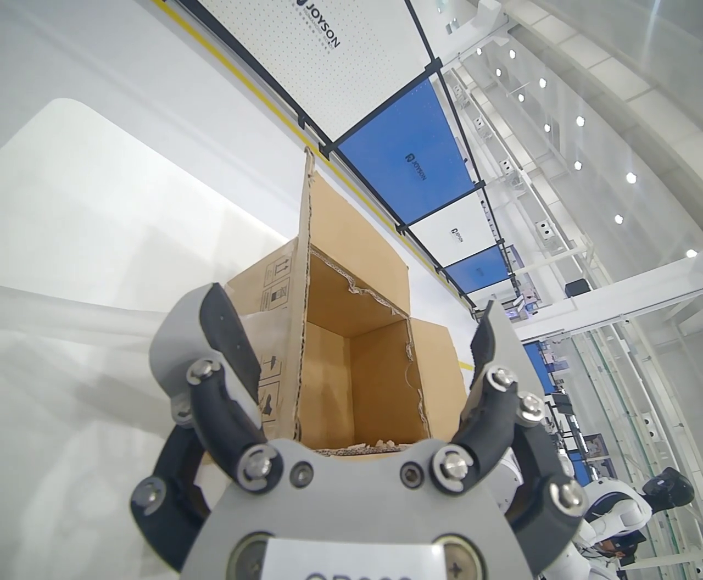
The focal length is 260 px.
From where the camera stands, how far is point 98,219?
0.286m

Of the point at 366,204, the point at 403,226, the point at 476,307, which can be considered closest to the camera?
the point at 366,204

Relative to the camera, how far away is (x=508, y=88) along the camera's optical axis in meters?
8.263

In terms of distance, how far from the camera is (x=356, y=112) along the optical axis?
2.107m

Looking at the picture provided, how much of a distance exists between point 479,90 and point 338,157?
9.140 metres

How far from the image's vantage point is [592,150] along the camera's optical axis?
6902 millimetres

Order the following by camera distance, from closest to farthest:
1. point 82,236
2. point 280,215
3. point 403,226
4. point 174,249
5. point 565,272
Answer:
point 82,236 < point 174,249 < point 280,215 < point 403,226 < point 565,272

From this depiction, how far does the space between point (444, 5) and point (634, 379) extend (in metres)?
11.959

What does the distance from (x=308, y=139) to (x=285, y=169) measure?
2.135 ft

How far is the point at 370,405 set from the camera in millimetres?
506

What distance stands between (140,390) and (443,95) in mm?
2893

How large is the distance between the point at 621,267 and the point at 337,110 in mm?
8324

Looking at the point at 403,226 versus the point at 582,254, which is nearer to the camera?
the point at 403,226

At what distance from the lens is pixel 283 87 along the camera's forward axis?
1.888 m

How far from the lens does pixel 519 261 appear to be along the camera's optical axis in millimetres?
6947

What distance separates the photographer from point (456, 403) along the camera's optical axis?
0.536m

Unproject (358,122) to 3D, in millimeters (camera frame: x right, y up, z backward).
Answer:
(-1, 1418, -2182)

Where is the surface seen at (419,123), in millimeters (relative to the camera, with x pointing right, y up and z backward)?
(535, 1454, -2250)

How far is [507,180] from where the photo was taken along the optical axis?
7543 mm

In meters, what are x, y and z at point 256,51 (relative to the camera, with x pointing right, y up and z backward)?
(-0.691, 1.608, -1.670)

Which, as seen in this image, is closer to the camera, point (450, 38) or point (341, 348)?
point (341, 348)

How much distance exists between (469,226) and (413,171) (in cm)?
130.2

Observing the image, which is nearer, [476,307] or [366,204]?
[366,204]
